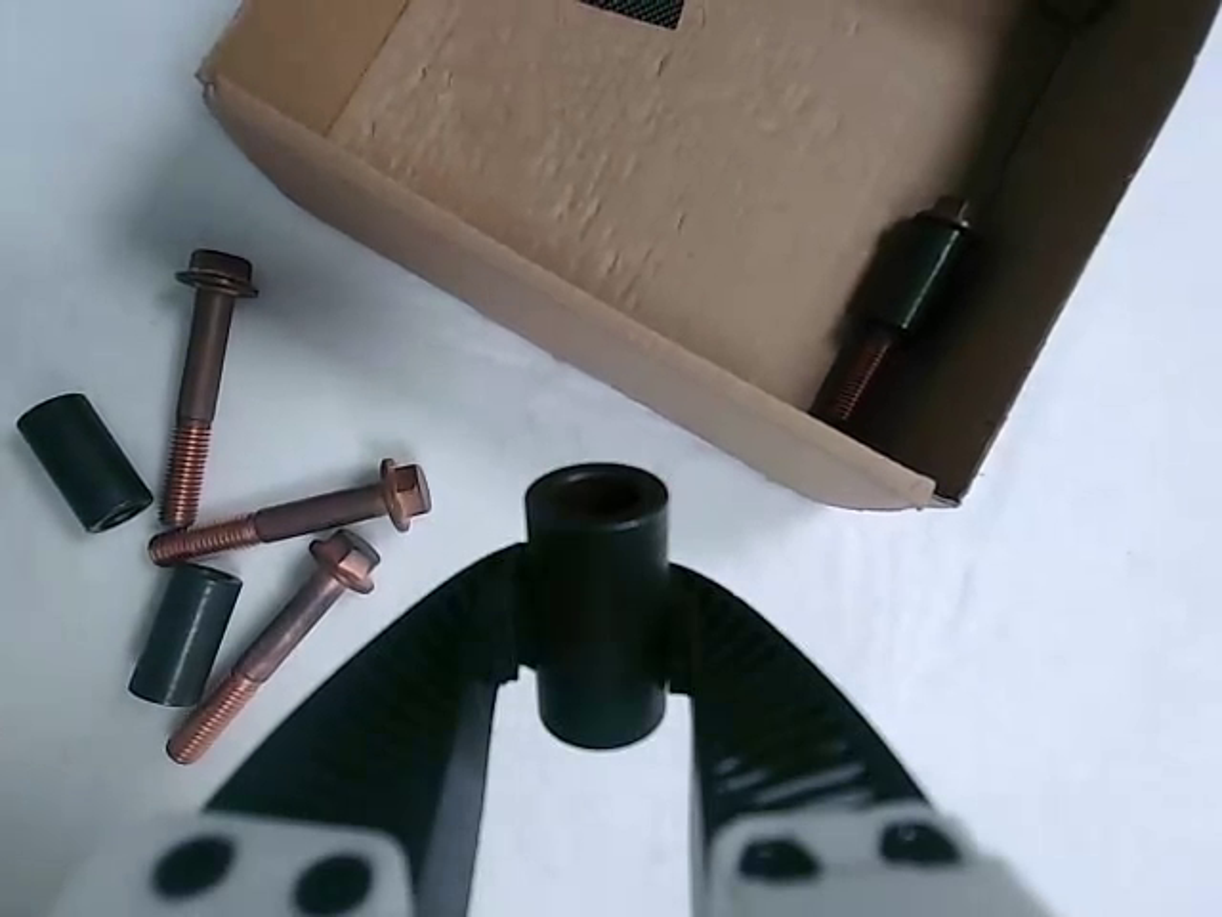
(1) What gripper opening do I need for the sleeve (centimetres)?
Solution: The sleeve: about 1.9 centimetres.
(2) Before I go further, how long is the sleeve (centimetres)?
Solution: 4.4 centimetres end to end.
